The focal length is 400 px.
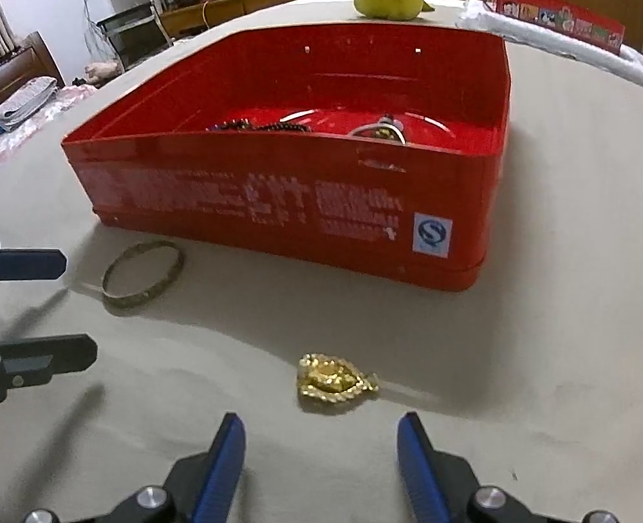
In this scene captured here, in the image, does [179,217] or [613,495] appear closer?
[613,495]

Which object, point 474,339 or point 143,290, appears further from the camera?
point 143,290

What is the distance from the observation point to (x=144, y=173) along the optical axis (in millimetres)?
191

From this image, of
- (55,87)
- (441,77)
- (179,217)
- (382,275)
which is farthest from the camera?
(55,87)

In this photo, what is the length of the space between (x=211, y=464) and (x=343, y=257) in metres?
0.113

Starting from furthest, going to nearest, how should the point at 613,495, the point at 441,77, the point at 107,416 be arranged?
the point at 441,77 > the point at 107,416 > the point at 613,495

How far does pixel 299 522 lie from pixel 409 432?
0.047 meters

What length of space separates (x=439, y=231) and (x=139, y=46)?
2792 mm

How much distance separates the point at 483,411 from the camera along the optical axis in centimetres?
12.6

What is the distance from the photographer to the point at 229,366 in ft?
0.500

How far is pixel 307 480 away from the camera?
0.116 m

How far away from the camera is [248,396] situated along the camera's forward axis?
0.141m

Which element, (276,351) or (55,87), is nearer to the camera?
(276,351)

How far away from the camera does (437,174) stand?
0.132 m

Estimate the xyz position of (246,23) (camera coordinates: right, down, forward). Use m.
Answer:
(-0.161, -0.535, 0.750)

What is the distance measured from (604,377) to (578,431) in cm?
3.0

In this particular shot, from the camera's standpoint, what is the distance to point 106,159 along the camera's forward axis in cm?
19.4

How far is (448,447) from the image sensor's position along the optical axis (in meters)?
0.118

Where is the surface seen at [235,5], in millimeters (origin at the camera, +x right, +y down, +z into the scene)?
(-536, -1683, 2120)

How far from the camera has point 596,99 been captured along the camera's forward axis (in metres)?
0.350

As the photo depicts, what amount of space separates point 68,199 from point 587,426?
380 mm

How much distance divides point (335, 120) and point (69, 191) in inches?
9.37

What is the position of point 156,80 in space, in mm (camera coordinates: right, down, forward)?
(-128, -149, 272)
